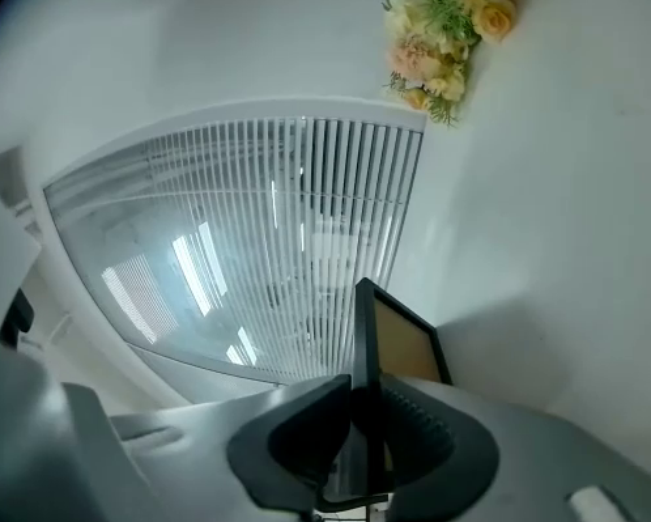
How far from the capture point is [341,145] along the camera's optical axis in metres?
0.374

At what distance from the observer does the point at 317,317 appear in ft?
2.112

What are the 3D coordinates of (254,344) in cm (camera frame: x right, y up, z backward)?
(-31.0, -34.7, -79.2)

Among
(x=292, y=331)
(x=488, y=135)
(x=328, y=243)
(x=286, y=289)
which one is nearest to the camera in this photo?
(x=488, y=135)

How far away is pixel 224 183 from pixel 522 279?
56.2 cm

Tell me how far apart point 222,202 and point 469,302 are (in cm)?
54.9

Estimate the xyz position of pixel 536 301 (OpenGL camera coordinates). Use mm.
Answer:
(121, -22, -74)

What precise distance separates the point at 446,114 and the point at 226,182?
468mm

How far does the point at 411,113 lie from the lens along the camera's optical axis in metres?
0.312

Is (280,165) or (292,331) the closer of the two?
(280,165)

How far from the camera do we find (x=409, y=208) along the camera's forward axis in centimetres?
38.4

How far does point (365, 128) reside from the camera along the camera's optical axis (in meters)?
0.348

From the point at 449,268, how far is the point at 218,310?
76.3 centimetres

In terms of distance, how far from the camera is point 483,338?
119 millimetres

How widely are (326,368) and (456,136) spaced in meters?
0.917

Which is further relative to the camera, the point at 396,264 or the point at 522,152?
the point at 396,264

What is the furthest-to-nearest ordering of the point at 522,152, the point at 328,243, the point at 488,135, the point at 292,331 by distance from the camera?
the point at 292,331, the point at 328,243, the point at 488,135, the point at 522,152

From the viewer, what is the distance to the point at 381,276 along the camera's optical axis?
516mm

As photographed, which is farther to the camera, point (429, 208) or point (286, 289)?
point (286, 289)

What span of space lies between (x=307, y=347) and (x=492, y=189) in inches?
30.32

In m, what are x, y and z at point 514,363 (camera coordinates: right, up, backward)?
(0.119, -0.065, -0.082)

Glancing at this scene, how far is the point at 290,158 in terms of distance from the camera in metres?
0.407

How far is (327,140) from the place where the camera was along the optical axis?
375mm
